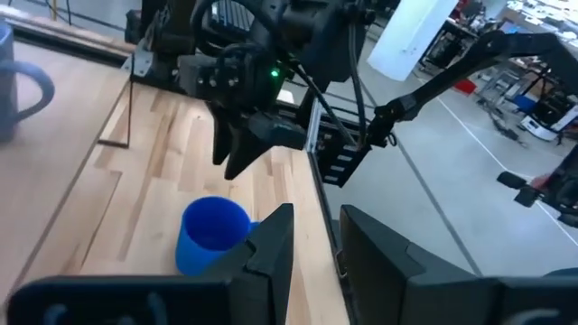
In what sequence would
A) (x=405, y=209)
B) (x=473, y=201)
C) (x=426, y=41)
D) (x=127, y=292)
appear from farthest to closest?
(x=426, y=41)
(x=473, y=201)
(x=405, y=209)
(x=127, y=292)

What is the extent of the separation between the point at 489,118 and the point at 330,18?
5870 millimetres

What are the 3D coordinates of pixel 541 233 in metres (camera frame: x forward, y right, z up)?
(2.763, 2.388, -0.647)

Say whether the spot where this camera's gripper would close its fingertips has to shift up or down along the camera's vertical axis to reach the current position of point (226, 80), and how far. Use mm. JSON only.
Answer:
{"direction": "up", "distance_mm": 102}

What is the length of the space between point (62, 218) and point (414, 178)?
8.625 ft

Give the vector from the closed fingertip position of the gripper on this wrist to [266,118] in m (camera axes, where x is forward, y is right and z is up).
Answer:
(0.172, -0.034, 0.064)

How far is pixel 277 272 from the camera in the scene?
66mm

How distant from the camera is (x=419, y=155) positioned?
297.2 cm

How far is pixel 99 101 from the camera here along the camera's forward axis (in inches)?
14.19

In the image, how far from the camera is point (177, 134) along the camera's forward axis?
593 mm

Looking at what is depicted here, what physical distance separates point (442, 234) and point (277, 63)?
228.2cm

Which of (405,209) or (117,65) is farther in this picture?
(405,209)

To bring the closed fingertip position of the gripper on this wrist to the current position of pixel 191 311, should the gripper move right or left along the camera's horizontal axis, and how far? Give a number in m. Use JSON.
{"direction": "left", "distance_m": 0.022}

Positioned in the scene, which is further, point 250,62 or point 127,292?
point 250,62

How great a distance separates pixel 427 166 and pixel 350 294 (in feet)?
8.914

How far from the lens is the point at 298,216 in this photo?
1.820ft

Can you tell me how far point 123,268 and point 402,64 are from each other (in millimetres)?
3747

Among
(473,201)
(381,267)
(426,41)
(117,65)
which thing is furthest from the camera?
(426,41)

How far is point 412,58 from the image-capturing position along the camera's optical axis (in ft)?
11.459

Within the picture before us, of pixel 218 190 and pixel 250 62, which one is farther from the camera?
pixel 218 190

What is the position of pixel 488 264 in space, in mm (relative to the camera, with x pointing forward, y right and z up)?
(2118, 1439, -720)

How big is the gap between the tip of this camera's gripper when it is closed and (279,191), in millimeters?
478

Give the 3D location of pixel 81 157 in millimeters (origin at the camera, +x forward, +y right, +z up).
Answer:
(291, -211, 8)

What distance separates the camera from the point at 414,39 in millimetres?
3304

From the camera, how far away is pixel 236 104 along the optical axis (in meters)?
0.306

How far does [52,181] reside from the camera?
0.261 m

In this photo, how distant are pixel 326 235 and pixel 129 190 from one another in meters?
0.345
